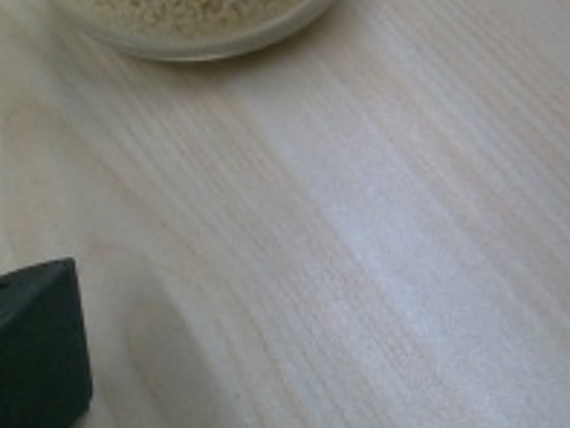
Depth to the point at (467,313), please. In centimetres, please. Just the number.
11.6
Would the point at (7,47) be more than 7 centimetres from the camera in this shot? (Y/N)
Y
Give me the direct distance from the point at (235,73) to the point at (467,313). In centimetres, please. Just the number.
7.6
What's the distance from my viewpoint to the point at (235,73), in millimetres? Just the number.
149
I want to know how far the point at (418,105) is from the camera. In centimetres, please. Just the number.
14.2
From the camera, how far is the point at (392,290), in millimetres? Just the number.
119
